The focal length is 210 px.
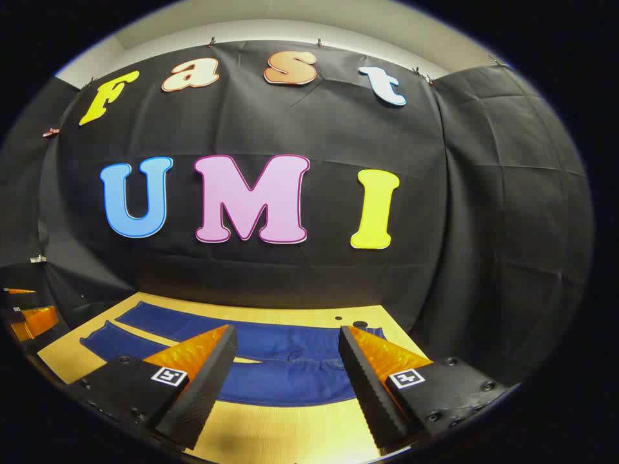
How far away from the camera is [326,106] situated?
58.9 centimetres

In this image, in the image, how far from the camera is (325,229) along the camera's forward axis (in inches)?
26.38

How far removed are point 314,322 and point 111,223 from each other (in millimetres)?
832

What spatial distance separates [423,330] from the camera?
795 millimetres

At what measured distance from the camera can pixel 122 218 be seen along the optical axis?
48.4cm

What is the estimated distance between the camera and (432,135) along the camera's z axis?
690 mm

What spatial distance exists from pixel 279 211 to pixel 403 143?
1.837ft

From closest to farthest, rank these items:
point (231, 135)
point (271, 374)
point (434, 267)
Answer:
point (271, 374) < point (231, 135) < point (434, 267)

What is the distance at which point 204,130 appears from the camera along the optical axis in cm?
52.1

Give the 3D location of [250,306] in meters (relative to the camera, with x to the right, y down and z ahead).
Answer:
(-0.214, 0.315, 0.700)

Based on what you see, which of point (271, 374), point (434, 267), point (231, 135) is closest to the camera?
point (271, 374)

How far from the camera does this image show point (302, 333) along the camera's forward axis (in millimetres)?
589

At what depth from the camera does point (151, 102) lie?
42.4 centimetres

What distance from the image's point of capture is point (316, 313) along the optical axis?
72.7cm

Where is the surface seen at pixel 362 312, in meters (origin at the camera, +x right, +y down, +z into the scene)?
(0.218, 0.363, 0.752)

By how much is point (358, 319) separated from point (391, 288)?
20.7 cm

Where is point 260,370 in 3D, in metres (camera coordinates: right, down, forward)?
(-0.107, 0.386, 0.388)

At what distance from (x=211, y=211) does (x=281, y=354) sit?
20.45 inches

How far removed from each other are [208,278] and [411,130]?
1.00 meters

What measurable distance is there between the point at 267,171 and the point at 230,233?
9.78 inches

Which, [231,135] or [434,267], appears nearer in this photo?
[231,135]

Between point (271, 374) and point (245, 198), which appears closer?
point (271, 374)
